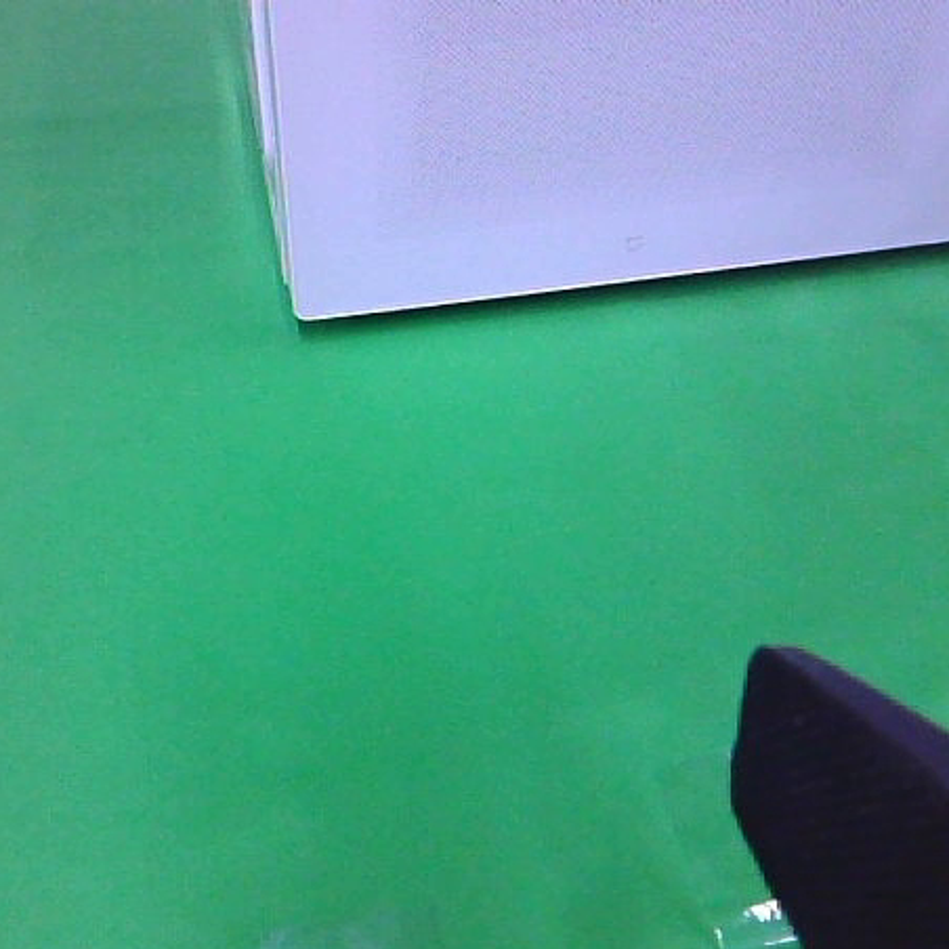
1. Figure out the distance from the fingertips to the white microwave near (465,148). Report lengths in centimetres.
37.5cm
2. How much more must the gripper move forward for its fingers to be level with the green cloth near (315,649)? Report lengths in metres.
0.255m
